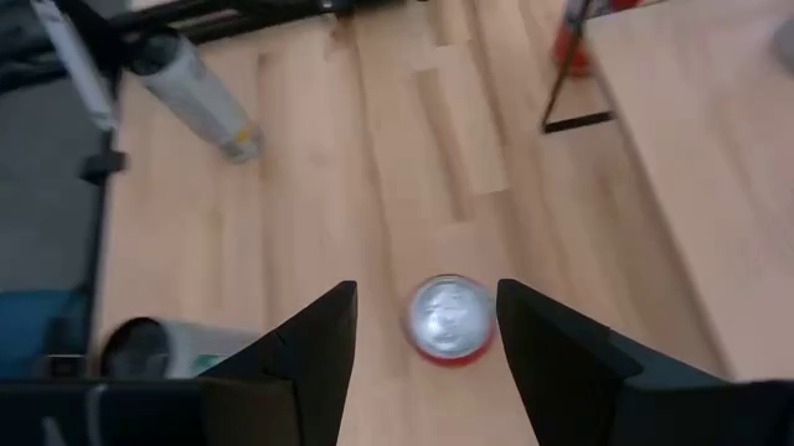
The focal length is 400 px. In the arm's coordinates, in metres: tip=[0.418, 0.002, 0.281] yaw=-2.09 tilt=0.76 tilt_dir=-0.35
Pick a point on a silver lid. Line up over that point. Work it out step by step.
Silver lid: at (452, 319)
Going straight down, the gripper lands at: (450, 351)
Offset right in the image ≈ 0.002 m
Offset up in the image ≈ 0.021 m
Image right, in the arm's axes = (cos(yaw), sin(yaw)) = (cos(-2.09), sin(-2.09)) = (-0.496, -0.868)
Image up, in the arm's axes = (-sin(yaw), cos(yaw)) = (0.868, -0.496)
Move = offset right × image right + offset up × image up = 0.002 × (-0.496, -0.868) + 0.021 × (0.868, -0.496) = (0.017, -0.012) m
Target = tip + move = (0.418, 0.002) + (0.017, -0.012) = (0.435, -0.010) m
Distance to move = √(0.017² + (-0.012)²) = 0.021 m
Already lined up (within 0.02 m)? 0.021 ≥ 0.02, so no
